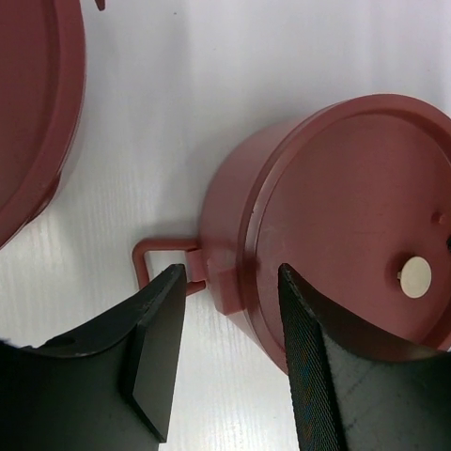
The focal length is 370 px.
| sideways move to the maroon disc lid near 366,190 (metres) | right: 0.066 |
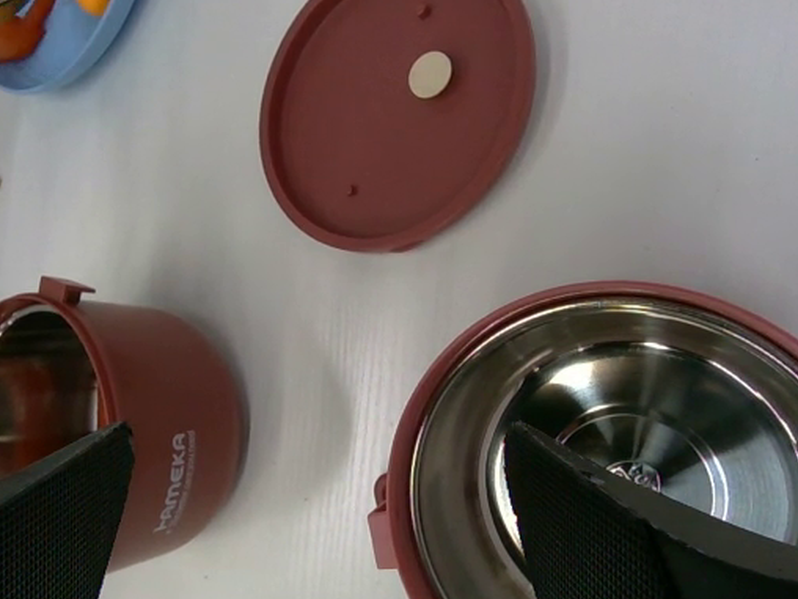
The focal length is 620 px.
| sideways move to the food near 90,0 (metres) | left: 0.153 |
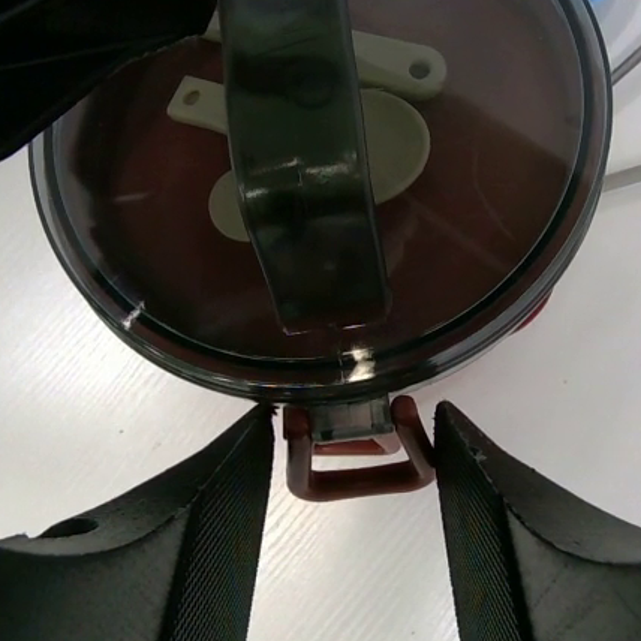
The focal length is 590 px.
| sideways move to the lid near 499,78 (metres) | right: 0.039 |
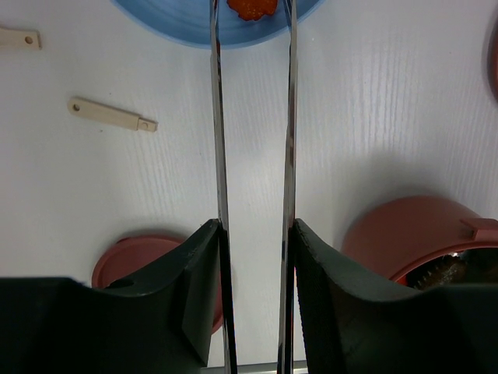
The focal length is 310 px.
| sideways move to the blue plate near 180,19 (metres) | left: 0.055 |
